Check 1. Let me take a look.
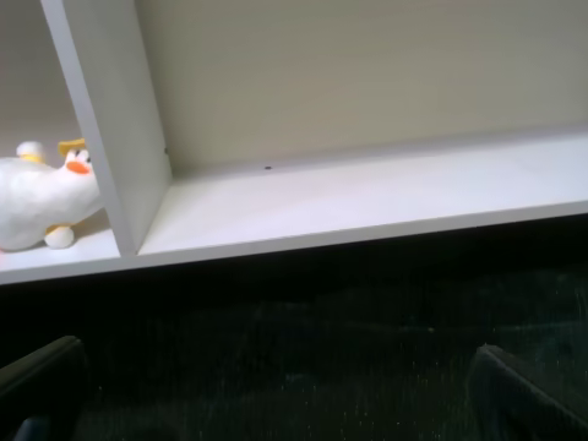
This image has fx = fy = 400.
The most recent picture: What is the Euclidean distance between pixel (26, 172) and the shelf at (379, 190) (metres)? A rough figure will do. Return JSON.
{"result_m": 0.30}
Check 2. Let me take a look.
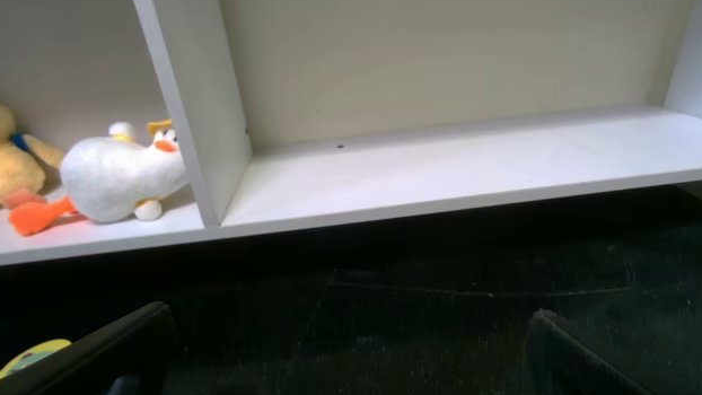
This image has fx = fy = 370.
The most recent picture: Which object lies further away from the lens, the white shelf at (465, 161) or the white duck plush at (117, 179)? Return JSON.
{"result": "white shelf"}
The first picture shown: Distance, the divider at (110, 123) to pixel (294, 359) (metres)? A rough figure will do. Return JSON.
{"result_m": 0.23}
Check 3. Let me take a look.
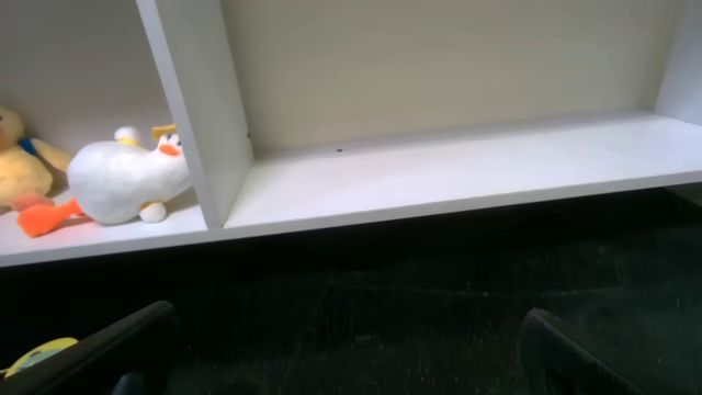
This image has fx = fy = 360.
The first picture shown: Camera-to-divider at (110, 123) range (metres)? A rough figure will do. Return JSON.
{"result_m": 0.29}
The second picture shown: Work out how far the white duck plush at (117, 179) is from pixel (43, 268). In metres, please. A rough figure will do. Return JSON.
{"result_m": 0.26}
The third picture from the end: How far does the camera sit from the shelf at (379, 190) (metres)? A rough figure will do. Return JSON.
{"result_m": 0.38}
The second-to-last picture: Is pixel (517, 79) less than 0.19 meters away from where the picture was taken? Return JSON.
{"result": false}
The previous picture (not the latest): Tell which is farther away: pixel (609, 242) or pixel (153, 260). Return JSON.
{"result": "pixel (153, 260)"}
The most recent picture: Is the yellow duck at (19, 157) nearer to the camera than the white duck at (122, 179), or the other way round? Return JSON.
{"result": "white duck"}
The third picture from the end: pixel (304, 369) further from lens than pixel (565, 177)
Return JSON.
{"result": false}
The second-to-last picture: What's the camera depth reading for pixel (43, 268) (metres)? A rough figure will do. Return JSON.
{"result_m": 0.46}
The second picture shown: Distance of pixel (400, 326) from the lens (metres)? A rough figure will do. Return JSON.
{"result_m": 0.31}
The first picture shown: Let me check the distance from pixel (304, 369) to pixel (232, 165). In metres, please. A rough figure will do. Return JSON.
{"result_m": 0.26}
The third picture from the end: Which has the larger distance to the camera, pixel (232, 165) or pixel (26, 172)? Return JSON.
{"result": "pixel (232, 165)"}
